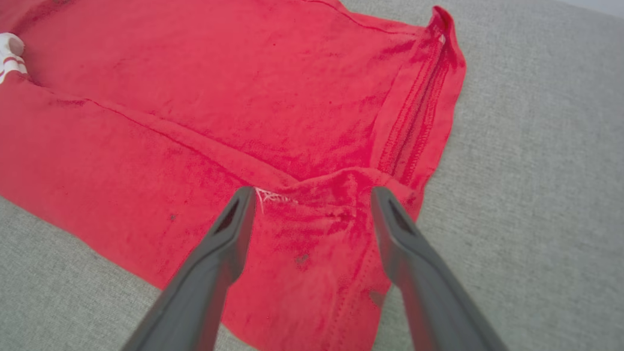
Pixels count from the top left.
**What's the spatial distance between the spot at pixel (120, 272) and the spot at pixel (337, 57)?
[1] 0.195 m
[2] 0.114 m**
1

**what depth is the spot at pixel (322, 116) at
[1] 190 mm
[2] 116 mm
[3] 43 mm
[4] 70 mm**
1

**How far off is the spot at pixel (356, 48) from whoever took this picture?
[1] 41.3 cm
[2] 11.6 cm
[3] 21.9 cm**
3

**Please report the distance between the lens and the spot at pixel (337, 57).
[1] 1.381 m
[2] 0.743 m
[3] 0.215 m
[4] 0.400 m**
3

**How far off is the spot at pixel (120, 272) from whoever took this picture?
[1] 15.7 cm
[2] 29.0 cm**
1

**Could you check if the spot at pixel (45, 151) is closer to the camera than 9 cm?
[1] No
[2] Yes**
1

